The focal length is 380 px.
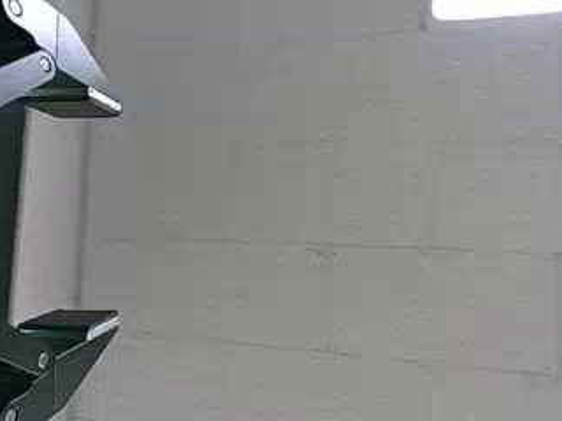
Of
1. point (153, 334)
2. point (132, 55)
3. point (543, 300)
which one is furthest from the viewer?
point (132, 55)

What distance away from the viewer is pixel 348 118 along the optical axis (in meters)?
1.058

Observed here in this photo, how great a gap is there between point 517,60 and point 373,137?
40.8 centimetres

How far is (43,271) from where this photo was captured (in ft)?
3.609

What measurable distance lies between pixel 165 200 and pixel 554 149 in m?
1.072

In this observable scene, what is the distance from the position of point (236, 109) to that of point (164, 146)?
0.258 m

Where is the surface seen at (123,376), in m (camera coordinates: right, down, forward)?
(-0.486, 0.514, 1.168)

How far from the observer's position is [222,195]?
113.5 cm

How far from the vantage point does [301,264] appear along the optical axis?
106.4 cm

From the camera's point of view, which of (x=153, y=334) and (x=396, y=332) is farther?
(x=153, y=334)

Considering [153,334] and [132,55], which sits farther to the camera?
[132,55]

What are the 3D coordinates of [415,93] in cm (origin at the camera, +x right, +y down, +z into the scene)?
(36.3, -31.5, 101.9)

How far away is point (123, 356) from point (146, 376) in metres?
0.096

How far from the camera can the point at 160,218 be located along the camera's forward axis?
1.180m

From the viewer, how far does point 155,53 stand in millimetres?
1224

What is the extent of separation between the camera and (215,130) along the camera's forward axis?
3.787ft

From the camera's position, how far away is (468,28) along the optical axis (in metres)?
0.995

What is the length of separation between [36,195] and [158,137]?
0.382 m

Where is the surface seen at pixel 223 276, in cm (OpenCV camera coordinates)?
(-16.7, 19.4, 111.6)

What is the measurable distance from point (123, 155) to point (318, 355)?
2.821ft

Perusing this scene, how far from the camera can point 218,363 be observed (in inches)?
43.26

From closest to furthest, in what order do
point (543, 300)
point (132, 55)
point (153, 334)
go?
point (543, 300) < point (153, 334) < point (132, 55)

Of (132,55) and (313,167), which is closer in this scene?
(313,167)
